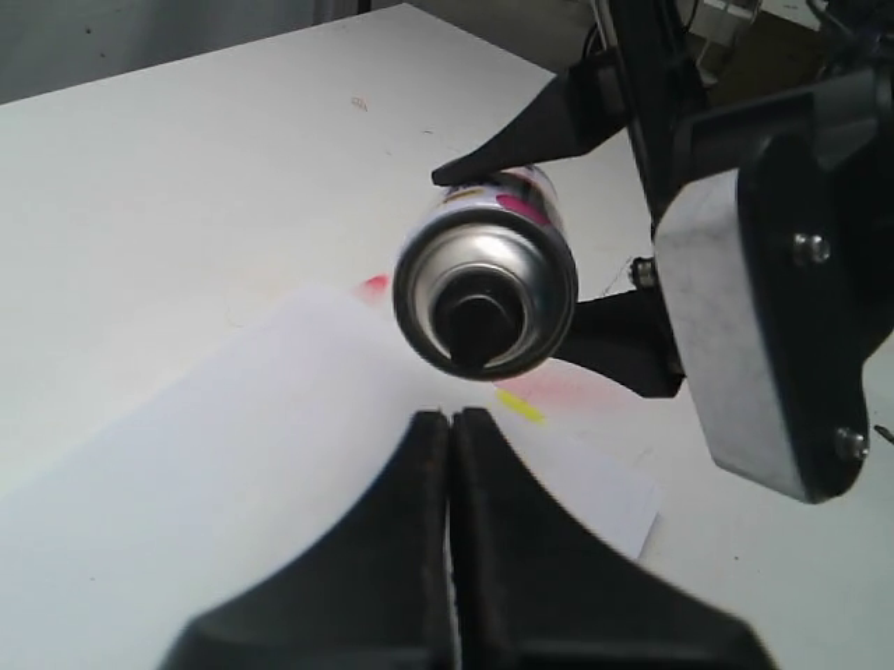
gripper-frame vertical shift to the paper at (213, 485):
11 centimetres down
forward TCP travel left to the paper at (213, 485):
16 centimetres
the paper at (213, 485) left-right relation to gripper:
left
